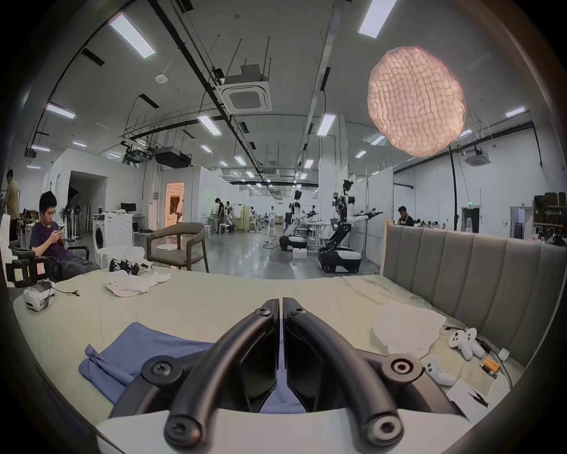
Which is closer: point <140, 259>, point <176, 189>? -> Point <140, 259>.
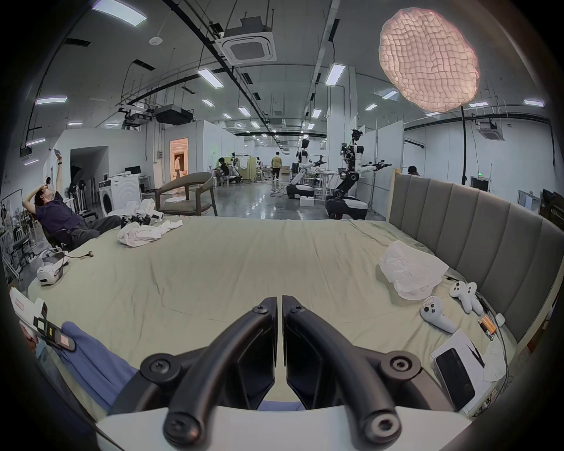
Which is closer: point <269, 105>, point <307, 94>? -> Point <307, 94>.
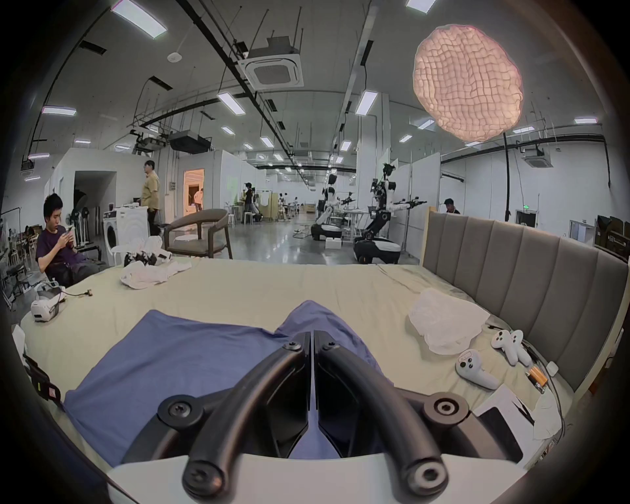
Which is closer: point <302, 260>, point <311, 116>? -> Point <302, 260>.
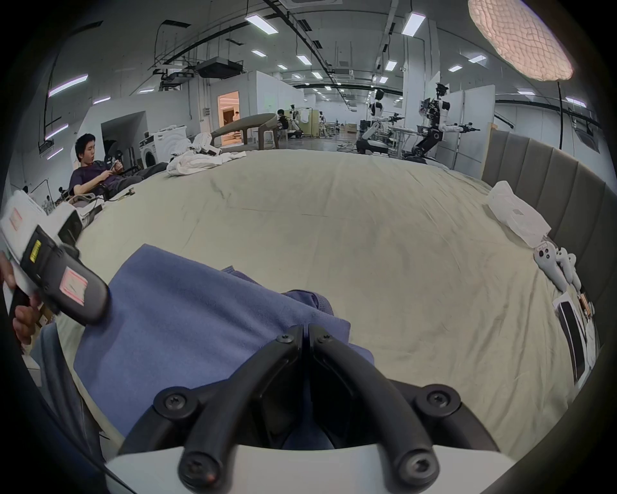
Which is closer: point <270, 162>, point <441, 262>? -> Point <441, 262>.
